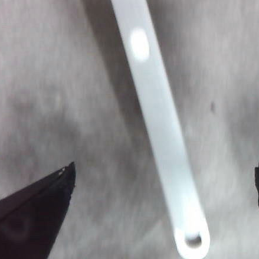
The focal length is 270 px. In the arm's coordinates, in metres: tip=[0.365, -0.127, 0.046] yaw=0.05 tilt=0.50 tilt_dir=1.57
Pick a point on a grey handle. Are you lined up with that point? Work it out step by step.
Grey handle: at (159, 129)
Where the gripper would land: (165, 170)
Offset right in the picture ≈ -0.003 m
Offset up in the picture ≈ 0.023 m
Picture right, in the arm's axes = (cos(yaw), sin(yaw)) = (cos(0.05), sin(0.05)) = (0.999, 0.050)
Picture up, in the arm's axes = (-sin(yaw), cos(yaw)) = (-0.050, 0.999)
Move = offset right × picture right + offset up × picture up = -0.003 × (0.999, 0.050) + 0.023 × (-0.050, 0.999) = (-0.004, 0.023) m
Goal = tip + move = (0.365, -0.127) + (-0.004, 0.023) = (0.361, -0.104) m
Distance to move = √((-0.004)² + 0.023²) = 0.023 m
Lined up (within 0.02 m)? 0.023 ≥ 0.02, so no
